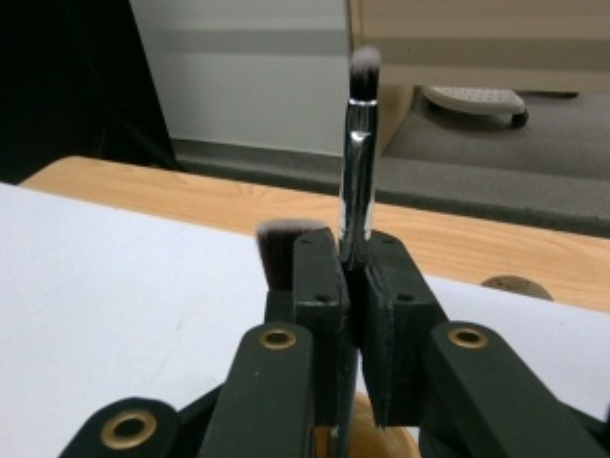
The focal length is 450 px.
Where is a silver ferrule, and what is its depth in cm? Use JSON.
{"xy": [357, 182], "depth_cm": 8.9}
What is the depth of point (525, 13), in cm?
110.1
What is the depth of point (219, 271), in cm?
33.6
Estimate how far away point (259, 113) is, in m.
1.52
